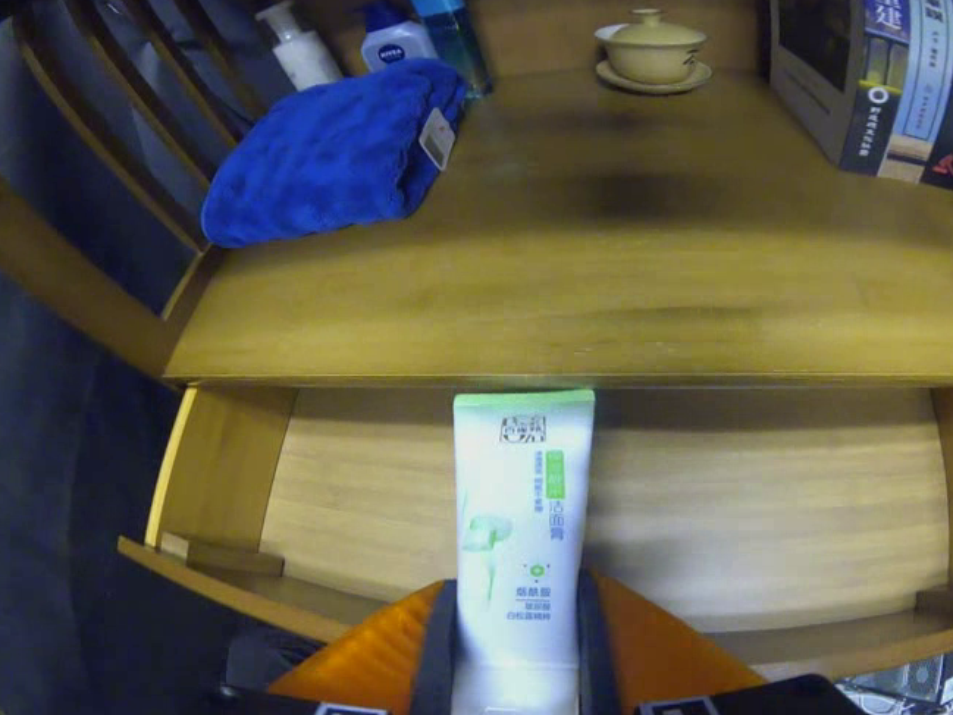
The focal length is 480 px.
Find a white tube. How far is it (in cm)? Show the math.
Pixel: (507, 555)
Opposite edges: (458, 564), (579, 565)
Apparent size = sqrt((579 - 458)**2 + (565 - 564)**2) = 121 px
Actual size ~ 3.5 cm
Distance = focal length * actual size / apparent size = 480 * 3.5 / 121 = 13.9 cm
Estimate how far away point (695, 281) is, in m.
0.226
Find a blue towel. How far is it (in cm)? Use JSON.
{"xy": [331, 169], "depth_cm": 25.5}
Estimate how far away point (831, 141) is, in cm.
23.4
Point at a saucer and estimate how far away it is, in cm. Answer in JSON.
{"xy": [604, 71], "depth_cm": 32.0}
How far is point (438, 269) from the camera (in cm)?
26.6
